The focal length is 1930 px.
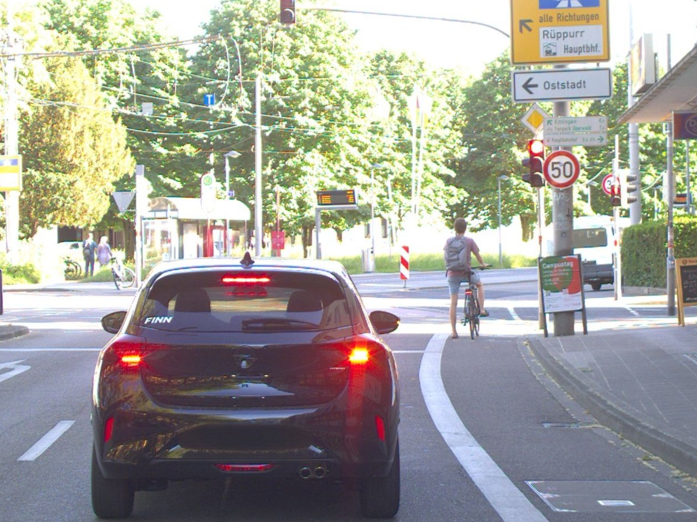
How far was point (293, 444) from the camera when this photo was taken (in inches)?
388

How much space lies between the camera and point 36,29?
238 feet

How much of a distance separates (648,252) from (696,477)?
3861 cm

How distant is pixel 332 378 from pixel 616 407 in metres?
7.92

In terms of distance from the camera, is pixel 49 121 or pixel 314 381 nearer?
pixel 314 381

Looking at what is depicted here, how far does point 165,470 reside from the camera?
9.81m

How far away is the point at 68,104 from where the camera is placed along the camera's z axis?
2992 inches

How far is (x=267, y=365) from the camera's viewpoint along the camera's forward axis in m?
9.97

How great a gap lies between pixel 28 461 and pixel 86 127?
6194cm

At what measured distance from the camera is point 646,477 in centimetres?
1309

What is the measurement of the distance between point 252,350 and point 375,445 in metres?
0.81

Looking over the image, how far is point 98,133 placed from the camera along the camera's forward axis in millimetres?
79037

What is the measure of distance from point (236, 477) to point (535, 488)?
3.24 meters

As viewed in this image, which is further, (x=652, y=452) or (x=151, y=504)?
(x=652, y=452)

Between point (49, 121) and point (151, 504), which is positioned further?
point (49, 121)

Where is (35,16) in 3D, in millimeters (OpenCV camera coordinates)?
(-11908, -9268, 73508)

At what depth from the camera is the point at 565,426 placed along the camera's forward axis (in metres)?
17.0

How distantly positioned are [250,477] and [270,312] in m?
0.89

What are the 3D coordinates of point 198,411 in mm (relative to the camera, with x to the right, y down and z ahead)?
(-768, 766, 9873)

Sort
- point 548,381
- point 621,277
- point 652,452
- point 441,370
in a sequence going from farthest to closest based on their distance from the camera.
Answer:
point 621,277, point 441,370, point 548,381, point 652,452

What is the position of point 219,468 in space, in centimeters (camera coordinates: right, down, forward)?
(-65, 105, 979)

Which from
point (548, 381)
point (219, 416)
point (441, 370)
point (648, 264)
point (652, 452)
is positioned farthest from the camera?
point (648, 264)

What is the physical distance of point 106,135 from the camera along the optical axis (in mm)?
75063
